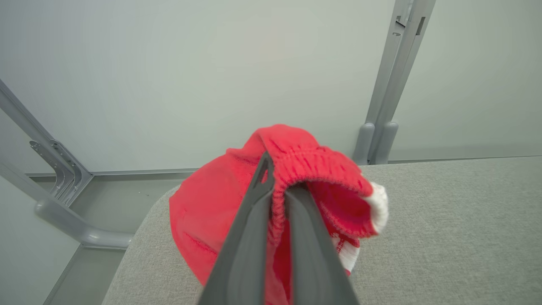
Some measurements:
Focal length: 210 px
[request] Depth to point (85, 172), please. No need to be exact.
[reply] 74 centimeters.
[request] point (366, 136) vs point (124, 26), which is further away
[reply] Point (366, 136).
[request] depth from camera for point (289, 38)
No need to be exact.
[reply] 42 centimeters.
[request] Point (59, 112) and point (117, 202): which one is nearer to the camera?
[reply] Point (59, 112).
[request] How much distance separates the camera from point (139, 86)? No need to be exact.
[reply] 51 centimeters.
